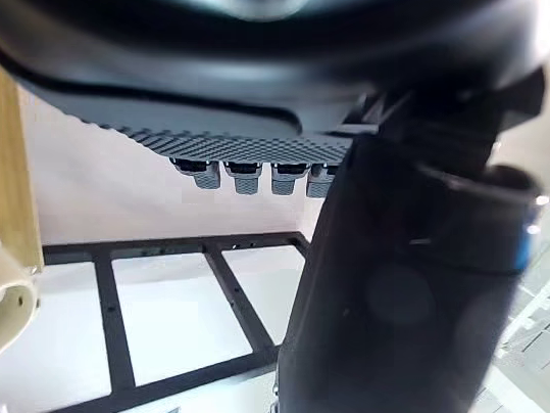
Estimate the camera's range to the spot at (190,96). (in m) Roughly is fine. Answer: It's about 0.05 m away.
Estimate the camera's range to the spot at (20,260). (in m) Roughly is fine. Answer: It's about 0.38 m away.
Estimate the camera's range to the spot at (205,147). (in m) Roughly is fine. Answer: It's about 0.07 m away.
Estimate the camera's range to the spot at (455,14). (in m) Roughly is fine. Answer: It's about 0.04 m away.
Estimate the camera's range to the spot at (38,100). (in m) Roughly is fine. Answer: It's about 0.35 m away.
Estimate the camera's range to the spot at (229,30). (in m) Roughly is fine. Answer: It's about 0.04 m away.
